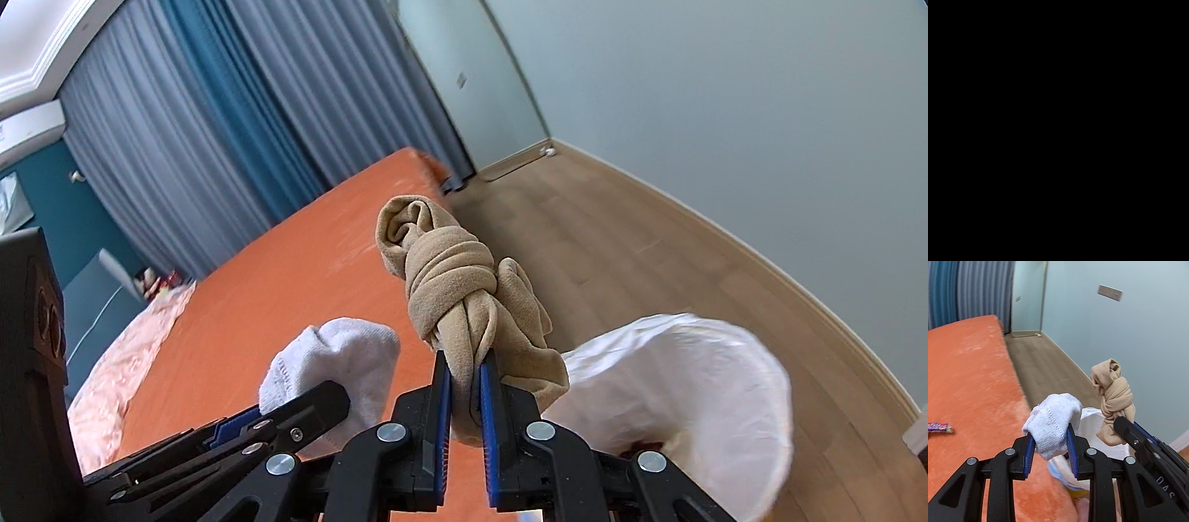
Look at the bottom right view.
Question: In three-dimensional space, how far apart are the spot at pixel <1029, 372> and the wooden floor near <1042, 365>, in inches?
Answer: 7.6in

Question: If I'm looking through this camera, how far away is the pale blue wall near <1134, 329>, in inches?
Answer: 29.4in

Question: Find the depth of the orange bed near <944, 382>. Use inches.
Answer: 15.9in

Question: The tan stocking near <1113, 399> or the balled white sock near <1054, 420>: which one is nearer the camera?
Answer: the balled white sock

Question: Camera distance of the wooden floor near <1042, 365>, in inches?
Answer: 56.6in

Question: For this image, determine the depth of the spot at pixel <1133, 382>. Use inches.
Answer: 34.9in

